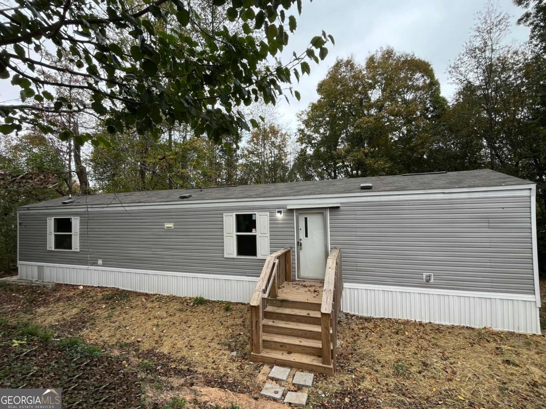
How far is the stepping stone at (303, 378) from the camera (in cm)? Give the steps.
Endpoints: (293, 377), (313, 380)
True size ≈ 30.8 cm
Apparent size = sqrt((313 - 293)^2 + (380 - 377)^2) = 20 px
Focal length ≈ 240 px
Distance = focal length * true size / apparent size = 240 * 30.8 / 20 = 369.6 cm
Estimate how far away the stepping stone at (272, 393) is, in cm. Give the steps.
Endpoints: (262, 388), (282, 394)
True size ≈ 30.6 cm
Apparent size = sqrt((282 - 262)^2 + (394 - 388)^2) = 21 px
Distance = focal length * true size / apparent size = 240 * 30.6 / 21 = 349.7 cm
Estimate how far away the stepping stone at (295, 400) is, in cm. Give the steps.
Endpoints: (285, 396), (307, 401)
True size ≈ 30.8 cm
Apparent size = sqrt((307 - 285)^2 + (401 - 396)^2) = 23 px
Distance = focal length * true size / apparent size = 240 * 30.8 / 23 = 321.4 cm
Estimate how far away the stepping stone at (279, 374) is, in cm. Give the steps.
Endpoints: (270, 371), (288, 375)
True size ≈ 29.7 cm
Apparent size = sqrt((288 - 270)^2 + (375 - 371)^2) = 18 px
Distance = focal length * true size / apparent size = 240 * 29.7 / 18 = 396.0 cm
